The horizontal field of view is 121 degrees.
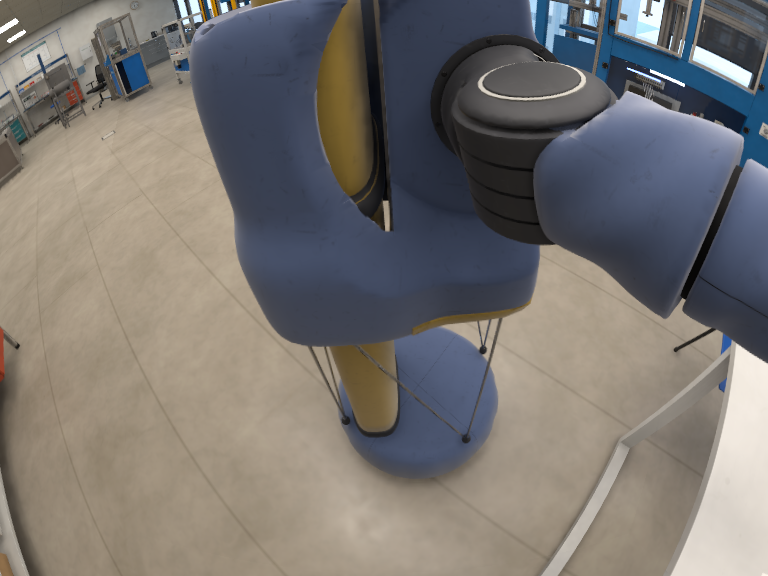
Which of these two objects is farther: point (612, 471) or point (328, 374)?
point (328, 374)

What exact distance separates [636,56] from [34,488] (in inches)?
181.33

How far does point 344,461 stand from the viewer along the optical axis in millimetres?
1168

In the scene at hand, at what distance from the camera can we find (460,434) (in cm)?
95.0

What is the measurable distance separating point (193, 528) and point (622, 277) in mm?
1454

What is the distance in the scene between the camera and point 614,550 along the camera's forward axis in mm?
835

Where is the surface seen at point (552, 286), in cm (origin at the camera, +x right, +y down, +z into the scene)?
(80.7, -0.7, 161.2)

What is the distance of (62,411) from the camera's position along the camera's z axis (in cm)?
127.6

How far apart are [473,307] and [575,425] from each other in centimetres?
102.1

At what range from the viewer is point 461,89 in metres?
0.264

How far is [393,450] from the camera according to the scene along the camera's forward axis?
3.286 feet

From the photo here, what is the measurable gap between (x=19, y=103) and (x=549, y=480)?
529.43 inches

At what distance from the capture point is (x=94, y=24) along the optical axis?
6.209 metres

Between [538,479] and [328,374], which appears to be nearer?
[538,479]

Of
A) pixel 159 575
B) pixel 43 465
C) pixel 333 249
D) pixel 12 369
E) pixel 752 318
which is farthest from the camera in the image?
pixel 12 369

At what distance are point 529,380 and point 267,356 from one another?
1.080m

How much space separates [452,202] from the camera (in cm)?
43.8

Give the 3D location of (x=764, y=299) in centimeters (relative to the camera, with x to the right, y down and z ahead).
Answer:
(19.8, 0.6, 11.4)

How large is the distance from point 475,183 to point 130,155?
14.382 feet

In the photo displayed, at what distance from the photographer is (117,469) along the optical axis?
1115mm

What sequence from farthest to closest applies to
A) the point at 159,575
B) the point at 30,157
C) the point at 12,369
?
the point at 30,157 → the point at 12,369 → the point at 159,575

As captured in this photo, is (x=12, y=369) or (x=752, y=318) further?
(x=12, y=369)

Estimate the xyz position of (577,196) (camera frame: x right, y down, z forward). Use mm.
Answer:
(118, -56, 196)
